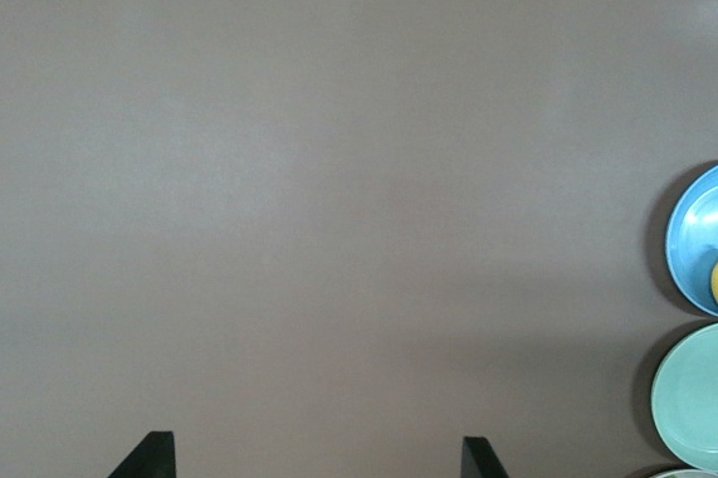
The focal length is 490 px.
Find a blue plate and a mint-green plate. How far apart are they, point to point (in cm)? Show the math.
Blue plate: at (711, 214), depth ~ 59.5 cm
Mint-green plate: at (699, 399), depth ~ 61.8 cm
Difference across the image ~ 23.4 cm
Depth difference = 61.8 - 59.5 = 2.3 cm
Total distance = sqrt(difference across the image**2 + depth difference**2) = sqrt(23.4**2 + 2.3**2) = 23.5 cm
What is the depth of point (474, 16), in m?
0.578
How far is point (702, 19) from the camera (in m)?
0.576
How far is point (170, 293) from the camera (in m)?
0.619
